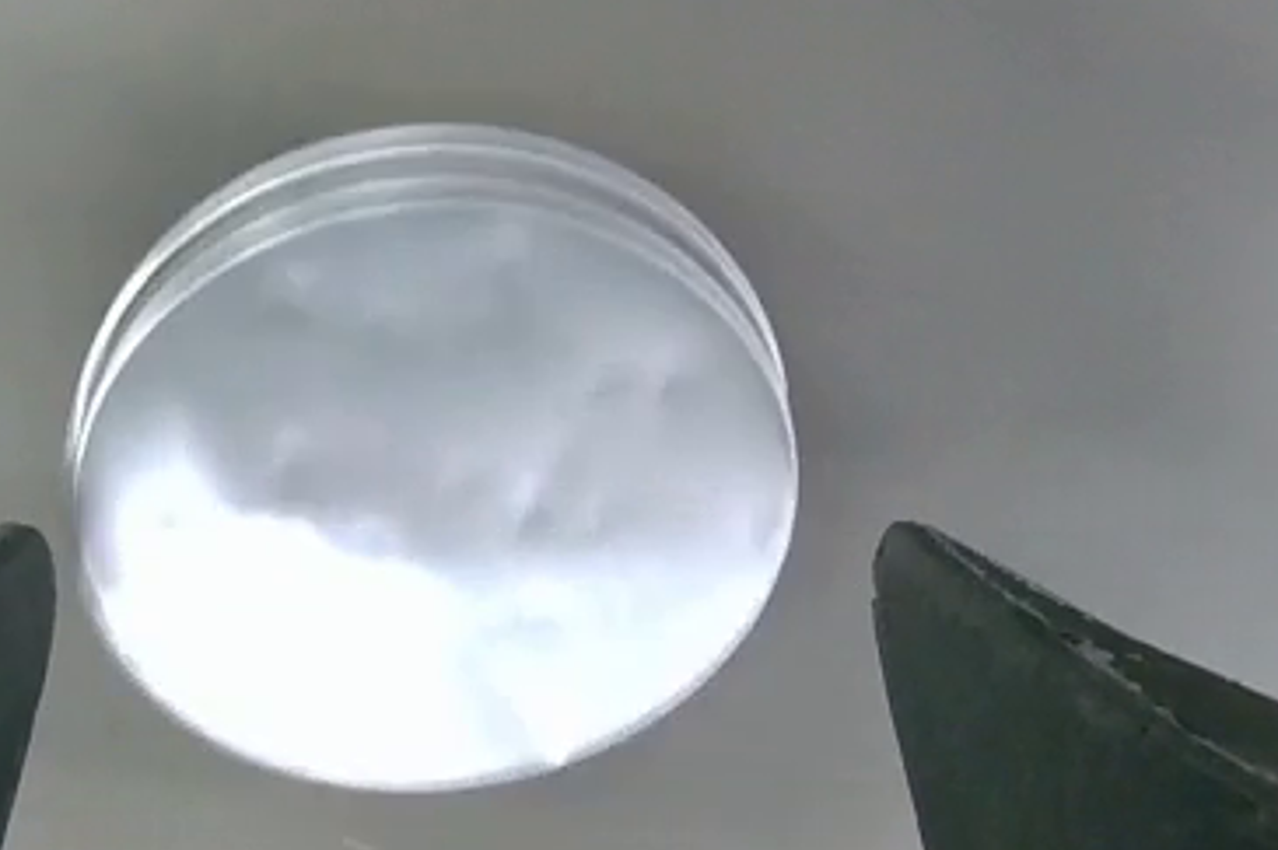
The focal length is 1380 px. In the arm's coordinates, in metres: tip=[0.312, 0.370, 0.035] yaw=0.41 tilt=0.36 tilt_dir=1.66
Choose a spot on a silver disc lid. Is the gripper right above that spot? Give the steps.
Silver disc lid: at (435, 501)
Where the gripper would land: (462, 557)
Gap right in the picture ≈ -0.002 m
Gap up in the picture ≈ 0.012 m
Picture right, in the arm's axes = (cos(yaw), sin(yaw)) = (cos(0.41), sin(0.41)) = (0.917, 0.399)
Picture up, in the arm's axes = (-sin(yaw), cos(yaw)) = (-0.399, 0.917)
Move = gap right * picture right + gap up * picture up = -0.002 * (0.917, 0.399) + 0.012 * (-0.399, 0.917) = (-0.007, 0.010) m
New position = tip + move = (0.312, 0.370) + (-0.007, 0.010) = (0.305, 0.380) m
Distance to move = sqrt((-0.007)^2 + 0.010^2) = 0.012 m
Lined up (within 0.02 m)? 0.012 < 0.02, so yes
